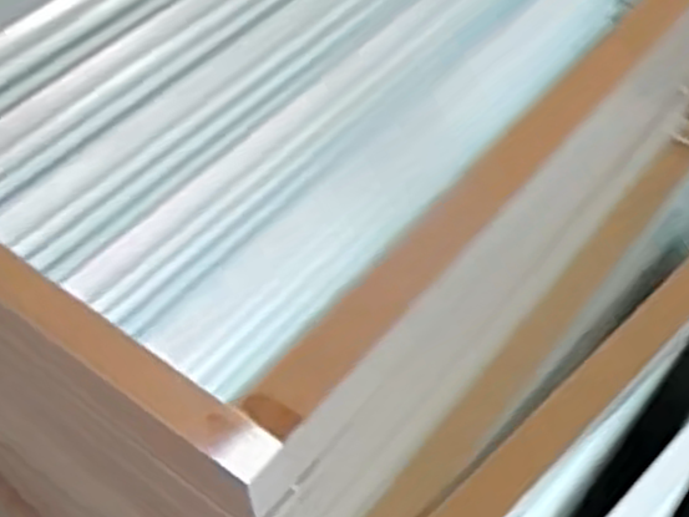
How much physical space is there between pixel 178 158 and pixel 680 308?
401 mm

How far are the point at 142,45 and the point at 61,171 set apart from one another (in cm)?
11.6

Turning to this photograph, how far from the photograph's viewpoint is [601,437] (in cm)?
69.0

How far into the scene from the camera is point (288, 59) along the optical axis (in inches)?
28.76

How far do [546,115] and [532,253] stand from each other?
115 millimetres

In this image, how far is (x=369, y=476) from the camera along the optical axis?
60.4 centimetres

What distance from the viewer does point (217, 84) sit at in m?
0.730

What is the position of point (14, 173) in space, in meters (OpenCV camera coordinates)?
(-0.230, -0.058, 0.662)

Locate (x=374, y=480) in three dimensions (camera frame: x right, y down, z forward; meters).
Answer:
(0.021, 0.152, 0.614)

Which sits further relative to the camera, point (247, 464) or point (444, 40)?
point (444, 40)

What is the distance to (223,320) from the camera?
2.583 ft

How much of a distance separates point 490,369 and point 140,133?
1.050 ft

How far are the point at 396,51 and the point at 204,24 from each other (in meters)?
0.155

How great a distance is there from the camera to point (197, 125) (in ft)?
2.259

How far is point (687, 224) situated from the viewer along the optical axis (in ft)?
3.070

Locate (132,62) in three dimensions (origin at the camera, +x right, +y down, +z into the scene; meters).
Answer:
(-0.156, -0.145, 0.706)

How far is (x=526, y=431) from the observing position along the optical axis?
2.016 ft

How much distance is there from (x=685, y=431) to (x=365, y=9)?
1.376 ft

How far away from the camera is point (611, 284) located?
793 millimetres
